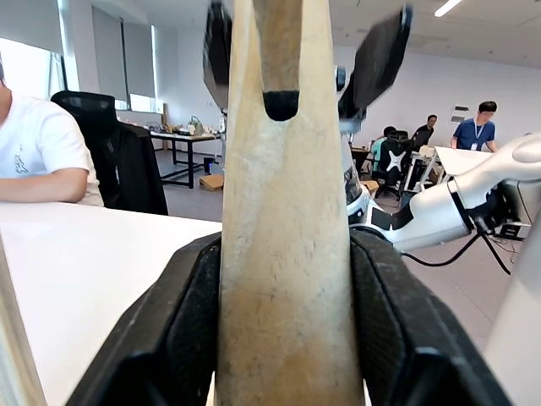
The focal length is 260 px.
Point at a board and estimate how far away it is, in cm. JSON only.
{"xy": [288, 346], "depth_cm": 6.8}
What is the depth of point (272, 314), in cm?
7.0
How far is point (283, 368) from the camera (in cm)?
6.8
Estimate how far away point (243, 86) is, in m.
0.08
